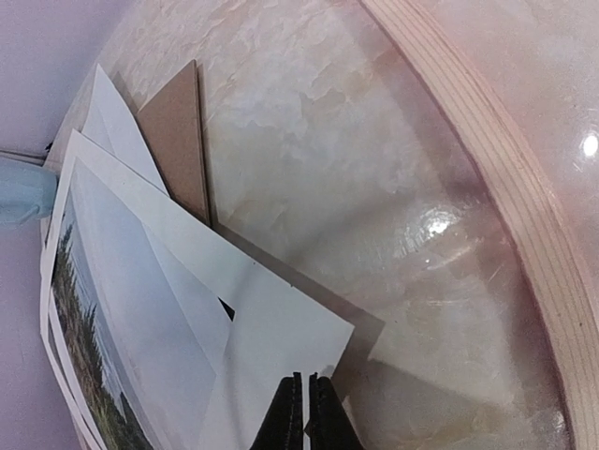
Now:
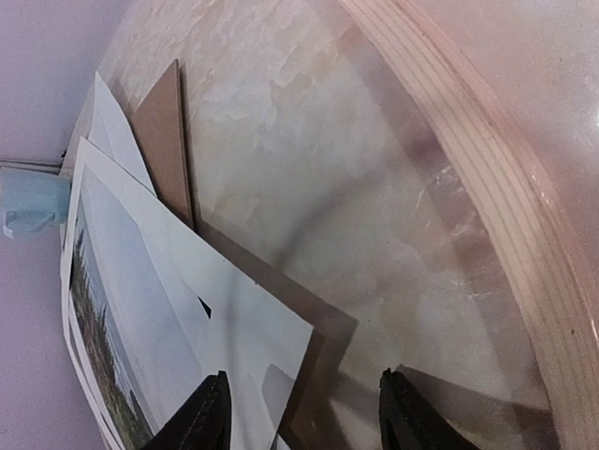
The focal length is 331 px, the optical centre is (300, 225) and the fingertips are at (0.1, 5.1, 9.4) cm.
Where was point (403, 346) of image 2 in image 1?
[427, 345]
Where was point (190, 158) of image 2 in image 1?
[207, 161]
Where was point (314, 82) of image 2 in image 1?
[347, 99]
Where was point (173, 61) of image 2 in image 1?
[190, 61]
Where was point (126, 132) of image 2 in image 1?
[131, 129]
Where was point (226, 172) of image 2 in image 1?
[248, 177]
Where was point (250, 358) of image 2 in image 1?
[278, 358]
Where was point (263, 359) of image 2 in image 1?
[293, 359]
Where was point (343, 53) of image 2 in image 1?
[379, 76]
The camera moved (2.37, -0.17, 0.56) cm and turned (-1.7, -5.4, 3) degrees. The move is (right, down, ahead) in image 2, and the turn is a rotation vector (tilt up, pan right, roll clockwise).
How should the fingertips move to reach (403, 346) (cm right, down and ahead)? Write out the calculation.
In image 1: (427, 345)
Lens distortion: too large to triangulate
Estimated depth ≈ 9.4 cm
Right of the camera ≈ 3.2 cm
Down from the camera ≈ 3.7 cm
From the fingertips = (right, down, depth) − fingertips = (3.2, 3.7, 9.4) − (0.1, 5.1, 9.4) = (3.1, -1.4, 0.0) cm
Would the fingertips close on that exact spot? maybe
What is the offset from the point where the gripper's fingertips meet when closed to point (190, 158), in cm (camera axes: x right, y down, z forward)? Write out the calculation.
In image 1: (207, 161)
Lens distortion: small
Without the rotation = (207, 161) rotated by (1.7, 5.4, -3) degrees = (236, 156)
Parallax in x = 236 − 190 = 46 px
Pixels from centre = 236 − 300 = -64 px
Depth = (focal length × move right − pixels from centre × move ahead) / parallax = (331 × 2.37 − (-64) × 0.56) / 46 = (784.47 − (-35.84)) / 46 = 820.31 / 46 = 17.8 cm
Right of the camera ≈ -6.2 cm
Down from the camera ≈ -3.8 cm
From the fingertips = (right, down, depth) − fingertips = (-6.2, -3.8, 17.8) − (0.1, 5.1, 9.4) = (-6.3, -8.9, 8.4) cm
Would the fingertips close on that exact spot? no
